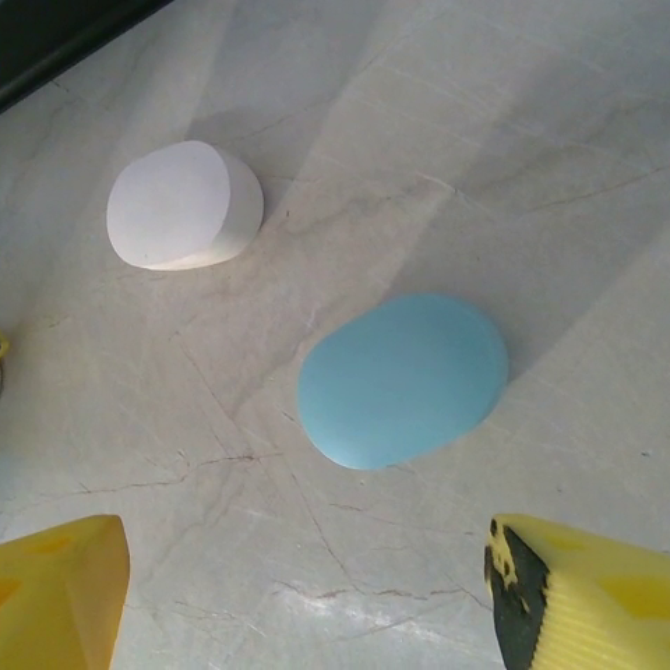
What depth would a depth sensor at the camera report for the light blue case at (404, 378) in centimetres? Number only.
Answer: 14.3
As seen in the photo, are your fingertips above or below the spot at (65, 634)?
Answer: above
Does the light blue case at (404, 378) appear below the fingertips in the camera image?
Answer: no
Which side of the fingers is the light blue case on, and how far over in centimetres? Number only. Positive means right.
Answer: 2.6
